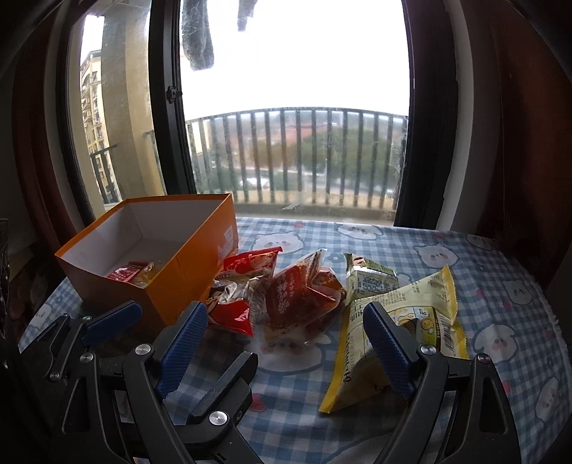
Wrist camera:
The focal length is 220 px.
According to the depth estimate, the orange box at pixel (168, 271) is 20.9 centimetres from the camera.
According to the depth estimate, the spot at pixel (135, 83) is 140.3 centimetres from the camera.
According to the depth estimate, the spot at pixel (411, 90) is 41.3 centimetres from the camera.
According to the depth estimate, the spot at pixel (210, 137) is 62.0 centimetres from the camera.
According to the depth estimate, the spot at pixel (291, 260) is 38.5 centimetres from the camera.
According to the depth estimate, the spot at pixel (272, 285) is 30.1 centimetres from the camera.
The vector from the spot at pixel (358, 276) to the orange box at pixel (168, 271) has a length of 23.2 centimetres.
